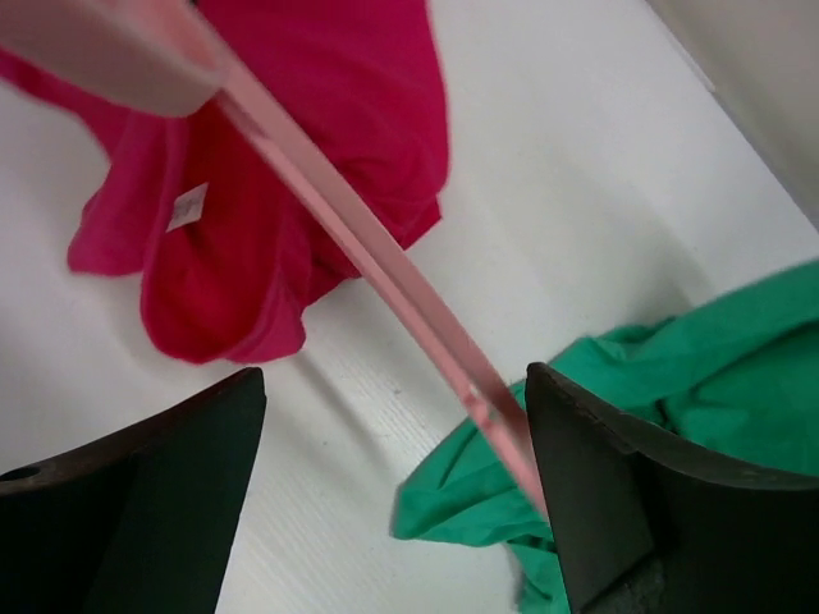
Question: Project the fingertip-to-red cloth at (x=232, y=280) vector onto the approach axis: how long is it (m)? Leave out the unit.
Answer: 0.134

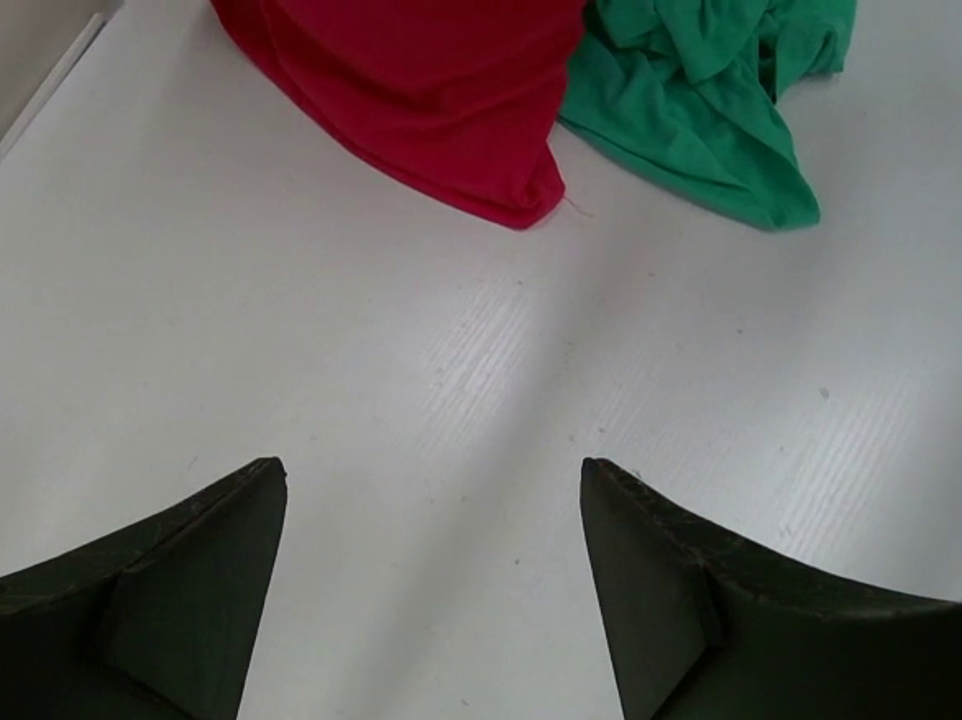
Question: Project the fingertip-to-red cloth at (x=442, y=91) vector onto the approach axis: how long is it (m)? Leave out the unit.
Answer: 0.335

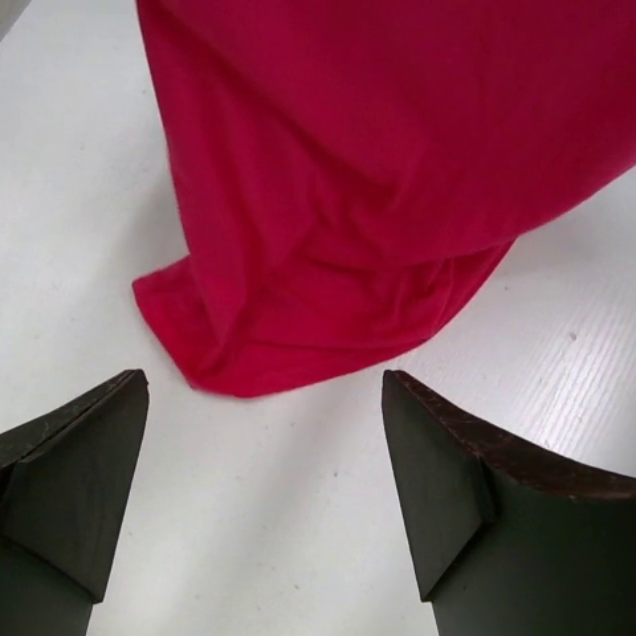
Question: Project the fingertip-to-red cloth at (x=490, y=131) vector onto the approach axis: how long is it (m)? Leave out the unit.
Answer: 0.178

